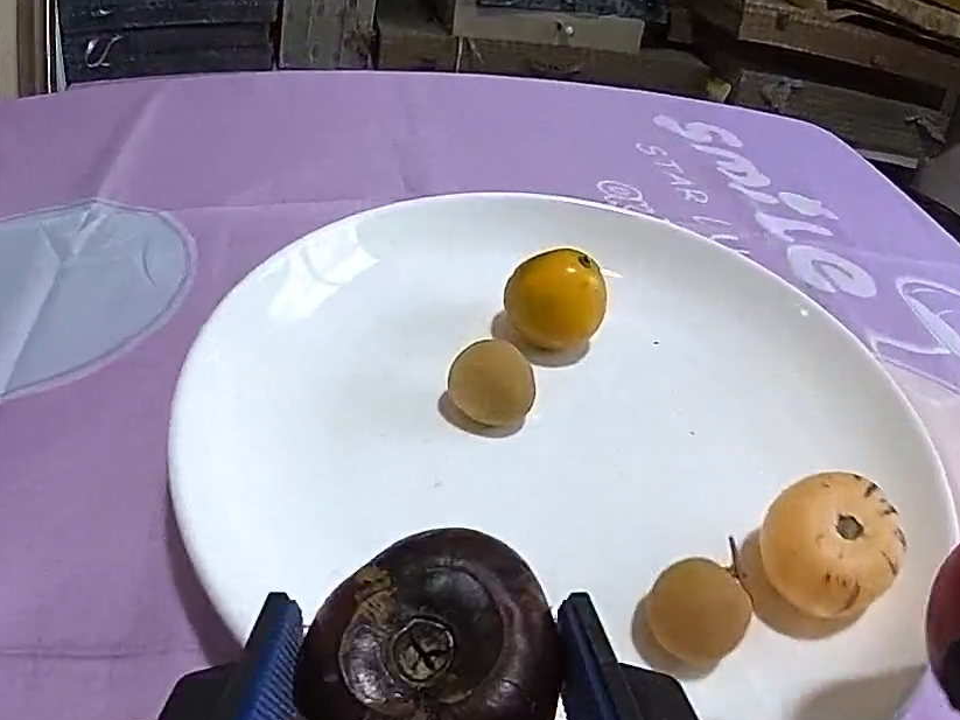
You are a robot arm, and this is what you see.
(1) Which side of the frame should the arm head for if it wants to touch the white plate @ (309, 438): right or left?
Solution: Left
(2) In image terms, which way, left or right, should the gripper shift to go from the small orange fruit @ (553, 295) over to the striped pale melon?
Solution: Right
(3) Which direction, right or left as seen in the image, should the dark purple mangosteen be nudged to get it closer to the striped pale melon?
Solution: Right
